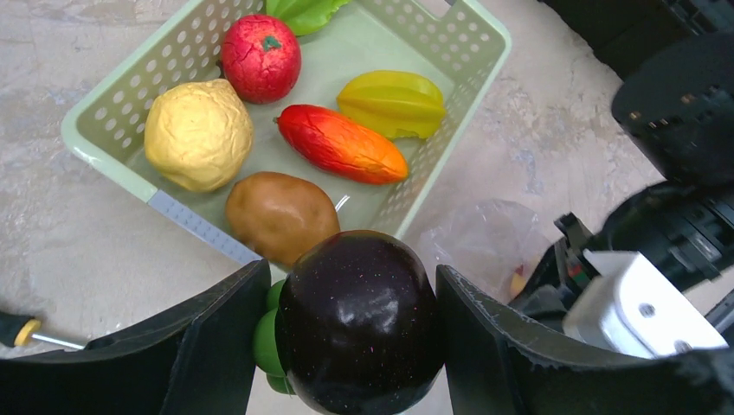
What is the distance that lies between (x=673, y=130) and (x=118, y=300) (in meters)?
0.361

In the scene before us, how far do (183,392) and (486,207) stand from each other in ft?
1.166

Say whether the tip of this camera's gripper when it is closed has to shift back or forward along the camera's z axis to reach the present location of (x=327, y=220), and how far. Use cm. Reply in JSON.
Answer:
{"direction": "forward", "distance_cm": 13.2}

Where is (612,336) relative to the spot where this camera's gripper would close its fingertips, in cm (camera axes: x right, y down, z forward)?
(10.8, 2.9, 0.6)

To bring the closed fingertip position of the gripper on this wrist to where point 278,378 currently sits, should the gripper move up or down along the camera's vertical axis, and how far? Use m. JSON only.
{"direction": "down", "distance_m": 0.032}

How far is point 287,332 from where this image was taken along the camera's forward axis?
4.31 inches

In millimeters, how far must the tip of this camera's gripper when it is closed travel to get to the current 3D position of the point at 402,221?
126

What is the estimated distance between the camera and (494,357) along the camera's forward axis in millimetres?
78

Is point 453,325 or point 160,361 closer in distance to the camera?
point 160,361

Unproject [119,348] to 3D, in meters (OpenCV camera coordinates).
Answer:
(-0.045, 0.025, 0.066)

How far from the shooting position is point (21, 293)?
0.256 m

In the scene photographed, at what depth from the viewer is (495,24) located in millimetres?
332

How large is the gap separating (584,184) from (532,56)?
0.557ft

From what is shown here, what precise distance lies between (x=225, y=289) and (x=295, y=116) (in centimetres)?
20.8

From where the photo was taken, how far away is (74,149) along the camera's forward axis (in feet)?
0.688

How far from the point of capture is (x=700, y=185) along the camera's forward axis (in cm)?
19.7

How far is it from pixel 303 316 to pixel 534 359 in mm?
66

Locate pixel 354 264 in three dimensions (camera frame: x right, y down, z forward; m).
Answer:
(-0.005, 0.017, 0.114)

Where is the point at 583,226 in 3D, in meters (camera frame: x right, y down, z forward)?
(0.153, 0.013, 0.267)

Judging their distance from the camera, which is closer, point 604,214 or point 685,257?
point 685,257

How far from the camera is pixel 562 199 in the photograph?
1.415 feet

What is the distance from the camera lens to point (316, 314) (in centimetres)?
10.6

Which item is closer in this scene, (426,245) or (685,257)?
(685,257)

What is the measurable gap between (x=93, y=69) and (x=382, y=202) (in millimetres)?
262

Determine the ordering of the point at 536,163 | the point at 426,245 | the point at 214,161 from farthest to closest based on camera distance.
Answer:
the point at 536,163, the point at 426,245, the point at 214,161

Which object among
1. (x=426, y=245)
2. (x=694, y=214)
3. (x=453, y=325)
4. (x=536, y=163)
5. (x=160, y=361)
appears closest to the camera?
(x=160, y=361)

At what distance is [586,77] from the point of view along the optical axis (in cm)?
48.4
